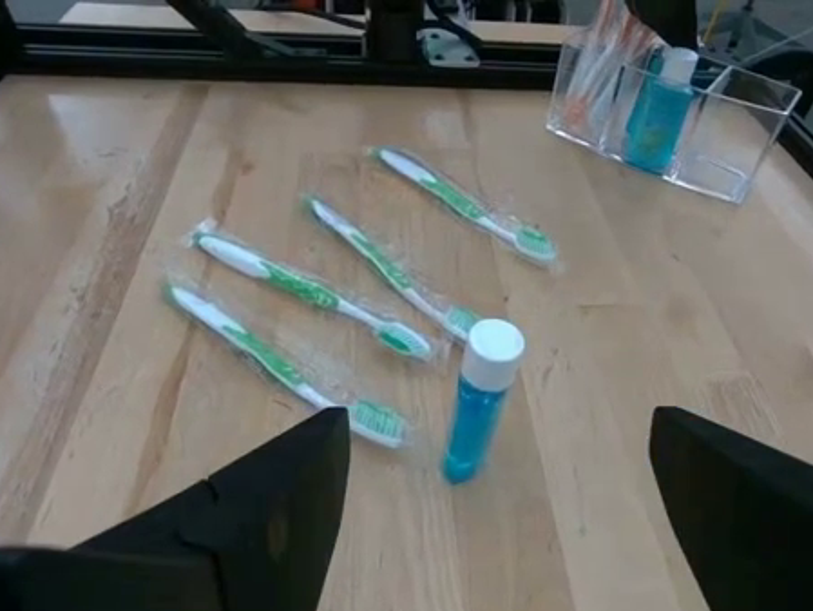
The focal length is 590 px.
[INFO] the toothbrush near (x=522, y=238) forward offset from fingertips along the tool axis: 303 mm
[INFO] the toothbrush near (x=522, y=238) side relative to gripper (left/right): right
